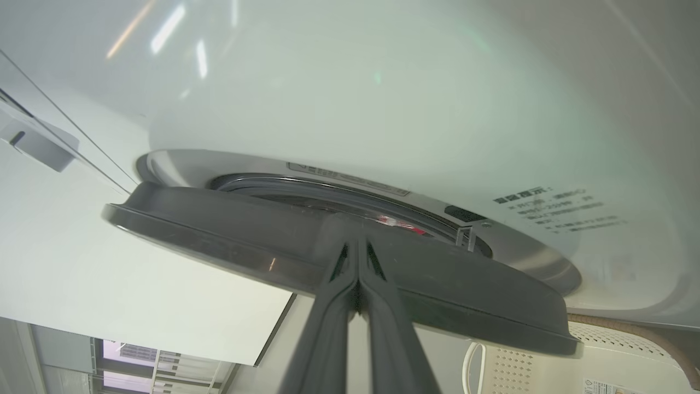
Query: Find the distance between point (620, 360) and the camera.
Result: 40.1 cm.
Query: What's the camera's distance to point (634, 353)?
Result: 39.0 cm.
Query: Not the pixel distance, the real one: how far is point (620, 360) from point (634, 353)?
Result: 2.3 cm.
Query: how about point (620, 352), is it farther than 23 cm from the camera
Result: Yep.
